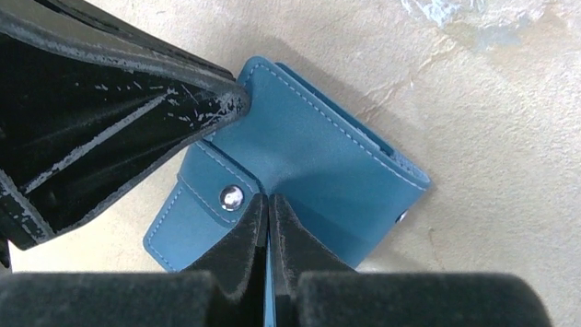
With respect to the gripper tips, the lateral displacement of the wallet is 1.1 centimeters to the right.
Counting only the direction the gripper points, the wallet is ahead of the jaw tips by 1.2 centimeters.
